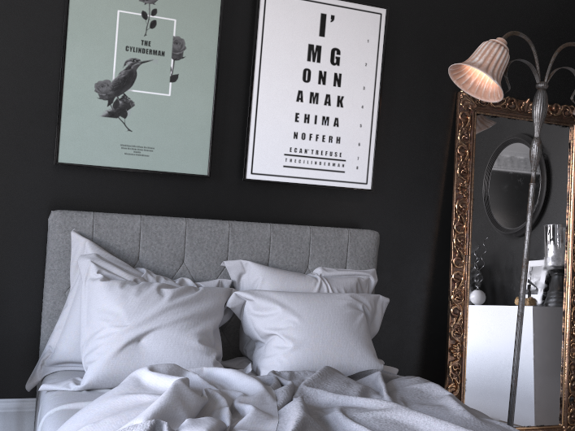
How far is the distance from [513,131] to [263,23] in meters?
1.74

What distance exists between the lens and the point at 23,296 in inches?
145

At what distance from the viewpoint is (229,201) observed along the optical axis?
399 centimetres

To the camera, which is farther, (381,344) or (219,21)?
(381,344)

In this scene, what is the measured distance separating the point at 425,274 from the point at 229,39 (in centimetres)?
182

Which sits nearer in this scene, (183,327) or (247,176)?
(183,327)

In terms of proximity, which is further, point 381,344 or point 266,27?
point 381,344

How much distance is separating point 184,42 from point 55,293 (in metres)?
1.44

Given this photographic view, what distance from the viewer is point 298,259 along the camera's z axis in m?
3.95

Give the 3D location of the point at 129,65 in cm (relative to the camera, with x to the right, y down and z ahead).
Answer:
(-81, -77, 373)

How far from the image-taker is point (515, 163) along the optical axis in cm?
450

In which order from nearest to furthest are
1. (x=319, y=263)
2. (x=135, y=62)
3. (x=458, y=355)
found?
(x=135, y=62), (x=319, y=263), (x=458, y=355)

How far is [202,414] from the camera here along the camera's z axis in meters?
2.50

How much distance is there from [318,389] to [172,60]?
1923mm

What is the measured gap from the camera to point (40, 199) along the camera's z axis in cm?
368

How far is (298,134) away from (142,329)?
1.48 m

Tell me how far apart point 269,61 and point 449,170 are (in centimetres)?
132

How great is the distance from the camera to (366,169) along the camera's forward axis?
13.7ft

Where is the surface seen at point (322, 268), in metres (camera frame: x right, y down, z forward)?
(0.19, 0.29, 3.97)

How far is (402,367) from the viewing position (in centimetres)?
440

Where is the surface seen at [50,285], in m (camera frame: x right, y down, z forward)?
(-1.16, 0.34, 3.58)

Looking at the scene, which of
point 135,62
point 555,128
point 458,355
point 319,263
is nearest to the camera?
point 135,62

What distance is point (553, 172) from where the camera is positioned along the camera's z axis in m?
4.59
